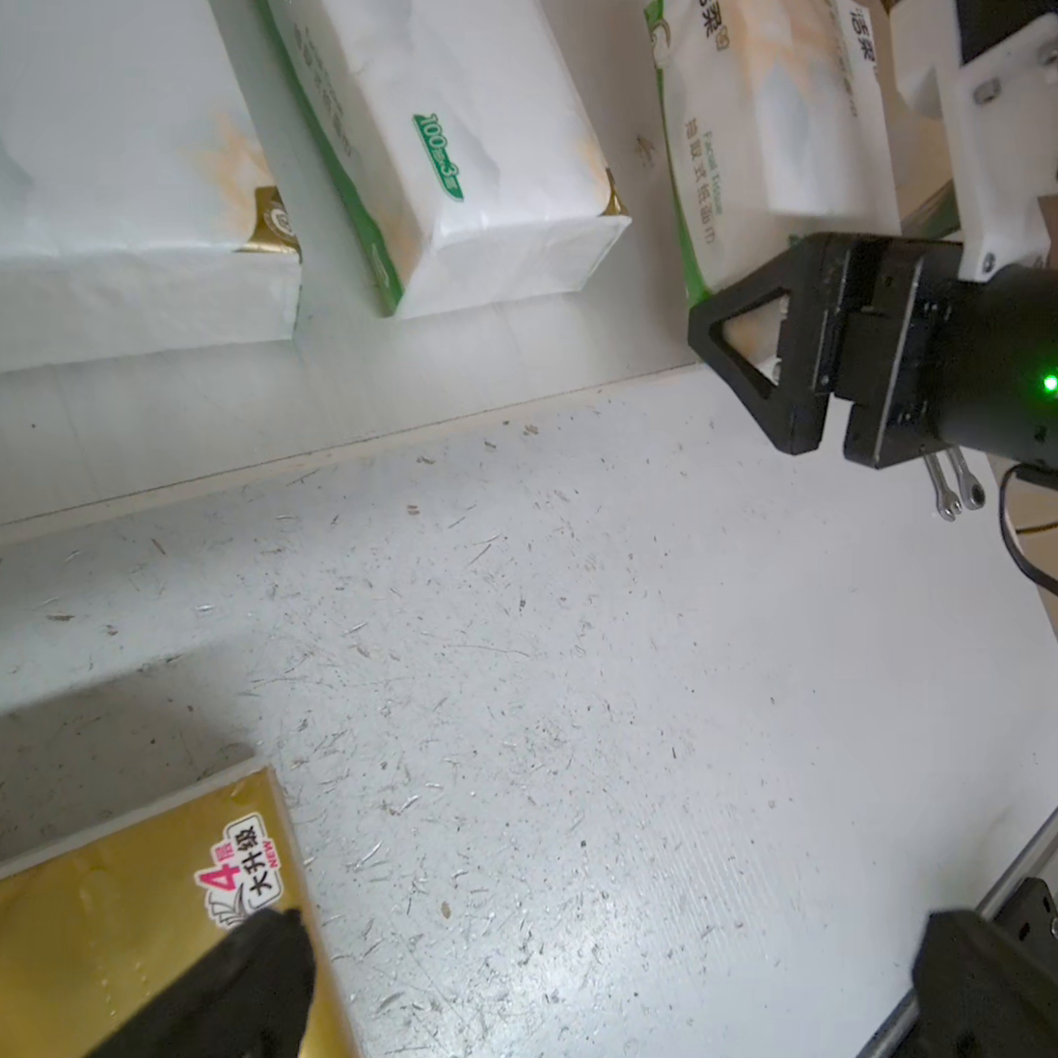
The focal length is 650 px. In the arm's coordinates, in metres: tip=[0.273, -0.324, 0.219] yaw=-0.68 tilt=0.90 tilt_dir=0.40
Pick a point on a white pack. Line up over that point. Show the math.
White pack: pixel (448, 118)
Where the gripper would land: (359, 843)
Offset right in the image ≈ -0.020 m (as if seen from straight overhead; perspective puts the point's pixel right of the landing spot)
Offset up in the image ≈ 0.212 m
Image right, in the arm's axes = (cos(yaw), sin(yaw)) = (cos(-0.68), sin(-0.68)) = (0.778, -0.629)
Image up, in the arm's axes = (-sin(yaw), cos(yaw)) = (0.629, 0.778)
Move = offset right × image right + offset up × image up = -0.020 × (0.778, -0.629) + 0.212 × (0.629, 0.778) = (0.118, 0.178) m
Target = tip + move = (0.273, -0.324) + (0.118, 0.178) = (0.391, -0.146) m
Length of the move = √(0.118² + 0.178²) = 0.214 m
Lined up to begin with (within 0.02 m)? 0.214 ≥ 0.02, so no
